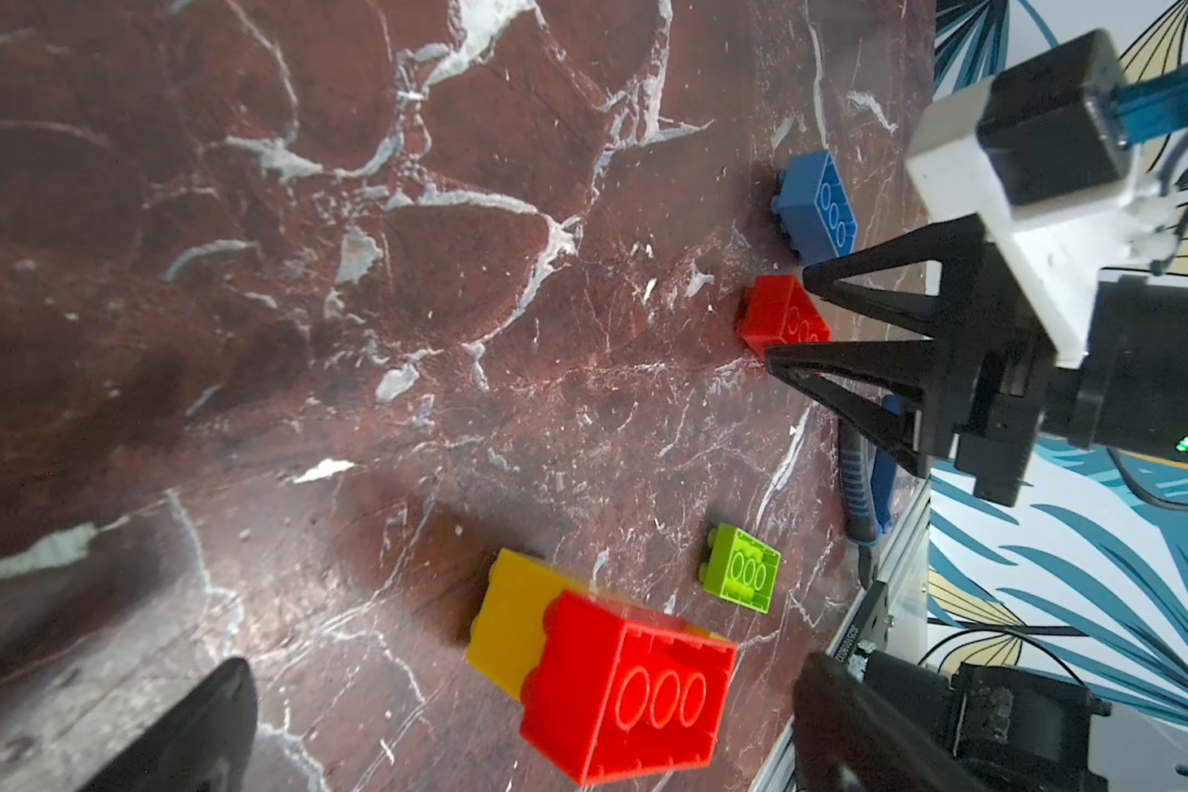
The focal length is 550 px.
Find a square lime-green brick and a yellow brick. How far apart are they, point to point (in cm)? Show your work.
Square lime-green brick: pixel (740, 567), depth: about 27.5 cm
Yellow brick: pixel (523, 584), depth: about 15.9 cm
Difference across the image: about 11.4 cm
Depth difference = 27.5 - 15.9 = 11.6 cm
Total distance = sqrt(difference across the image^2 + depth difference^2) = sqrt(11.4^2 + 11.6^2) = 16.3 cm
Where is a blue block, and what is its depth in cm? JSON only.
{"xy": [811, 208], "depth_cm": 28.0}
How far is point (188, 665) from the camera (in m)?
0.116
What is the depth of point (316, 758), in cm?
13.8
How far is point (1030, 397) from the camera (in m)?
0.192
